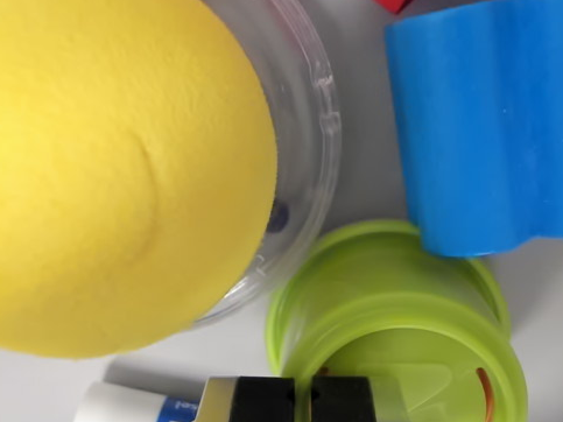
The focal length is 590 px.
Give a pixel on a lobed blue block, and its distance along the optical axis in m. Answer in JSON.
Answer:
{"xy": [516, 114], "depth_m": 0.096}

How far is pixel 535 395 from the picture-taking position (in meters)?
0.14

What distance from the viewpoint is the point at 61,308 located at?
7.9 centimetres

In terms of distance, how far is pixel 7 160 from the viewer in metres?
0.07

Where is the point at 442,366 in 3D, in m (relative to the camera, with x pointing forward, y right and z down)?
(0.106, 0.029, 0.028)

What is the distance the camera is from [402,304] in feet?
0.33

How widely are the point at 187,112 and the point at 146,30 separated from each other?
1.1cm

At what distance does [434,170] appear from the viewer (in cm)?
9.8

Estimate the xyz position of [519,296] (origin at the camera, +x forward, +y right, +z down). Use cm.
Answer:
(13.7, 5.6, 2.0)

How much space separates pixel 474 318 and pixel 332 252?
3.5cm

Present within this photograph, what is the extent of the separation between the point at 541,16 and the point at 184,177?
60mm

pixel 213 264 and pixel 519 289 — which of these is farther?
pixel 519 289

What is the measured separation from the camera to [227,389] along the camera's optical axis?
3.93 inches

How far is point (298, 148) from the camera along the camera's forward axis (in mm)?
121

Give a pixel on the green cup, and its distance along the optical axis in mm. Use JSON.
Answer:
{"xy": [395, 330], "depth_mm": 105}

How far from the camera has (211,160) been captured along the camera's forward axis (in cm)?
8.1

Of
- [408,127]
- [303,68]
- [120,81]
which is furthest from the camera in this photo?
[303,68]

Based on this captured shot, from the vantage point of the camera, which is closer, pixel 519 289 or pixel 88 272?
pixel 88 272

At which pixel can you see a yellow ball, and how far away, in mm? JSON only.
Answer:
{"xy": [79, 155], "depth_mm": 74}

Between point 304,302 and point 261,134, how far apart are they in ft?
0.14

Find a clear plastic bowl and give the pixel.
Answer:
(318, 132)
